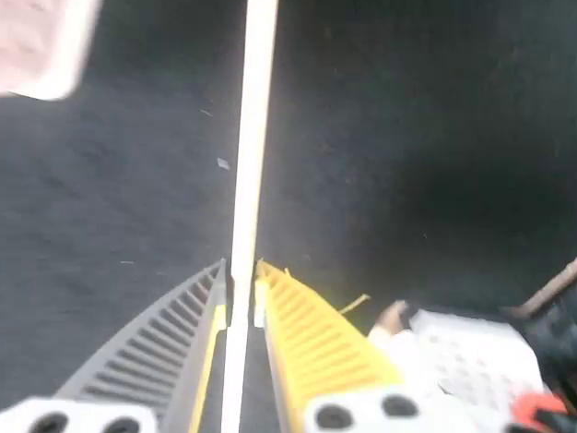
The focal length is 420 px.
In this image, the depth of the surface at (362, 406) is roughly 3.0 inches.
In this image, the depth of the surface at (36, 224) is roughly 8.7 inches.
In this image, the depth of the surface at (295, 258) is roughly 8.5 inches.
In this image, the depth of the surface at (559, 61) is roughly 6.9 inches.
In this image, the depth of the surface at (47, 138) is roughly 8.0 inches.
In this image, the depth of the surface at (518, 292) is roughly 8.3 inches.
